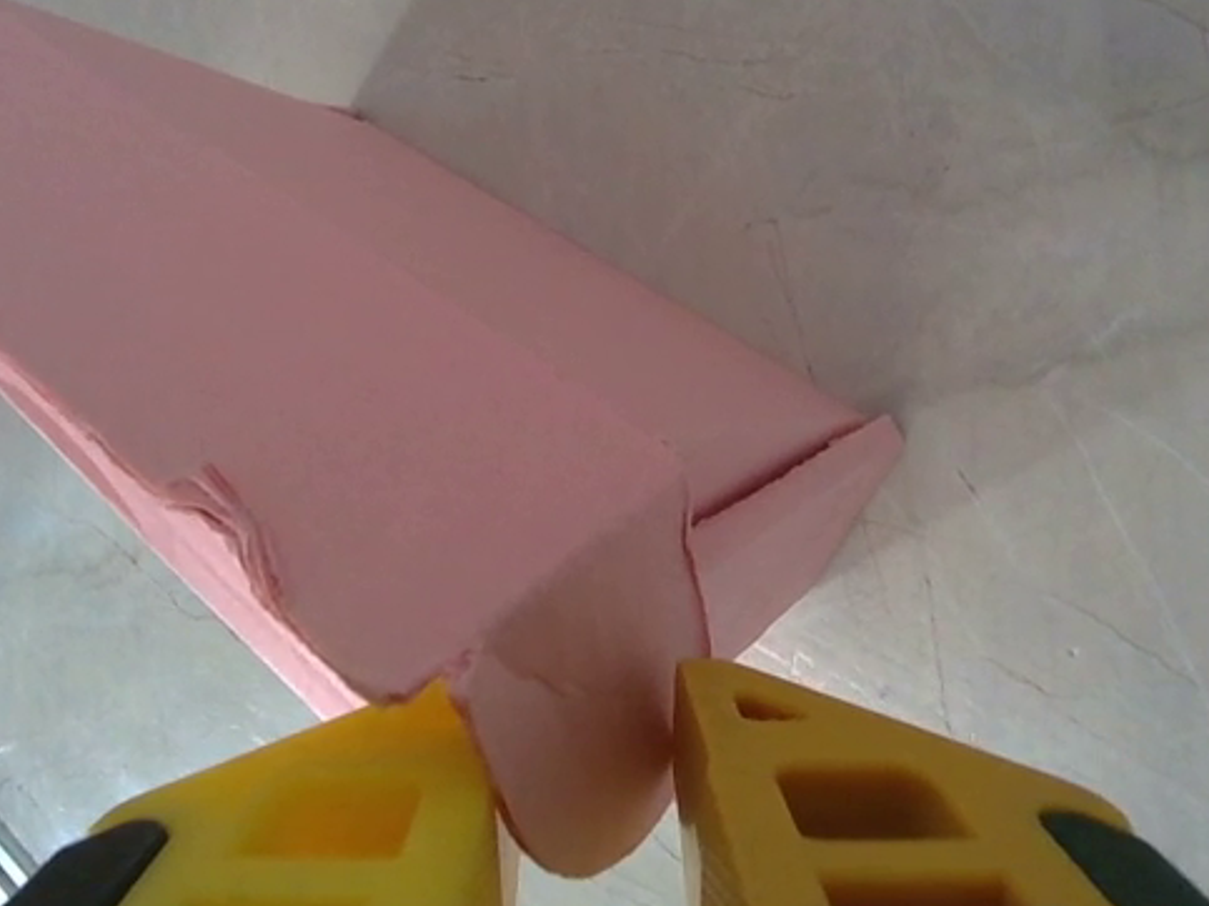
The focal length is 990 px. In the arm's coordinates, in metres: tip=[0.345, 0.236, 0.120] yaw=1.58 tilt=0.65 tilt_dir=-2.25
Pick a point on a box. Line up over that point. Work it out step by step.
Box: pixel (241, 321)
Going straight down, the gripper lands at: (850, 519)
Error right in the image ≈ -0.029 m
Error up in the image ≈ 0.037 m
Image right, in the arm's axes = (cos(yaw), sin(yaw)) = (cos(1.58), sin(1.58)) = (-0.009, 1.000)
Image up, in the arm's axes = (-sin(yaw), cos(yaw)) = (-1.000, -0.009)
Move = error right * image right + error up * image up = -0.029 * (-0.009, 1.000) + 0.037 * (-1.000, -0.009) = (-0.037, -0.029) m
Goal = tip + move = (0.345, 0.236) + (-0.037, -0.029) = (0.308, 0.207) m
Length of the move = sqrt((-0.037)^2 + (-0.029)^2) = 0.047 m
Lined up before the move (within 0.02 m)? 0.047 >= 0.02, so no
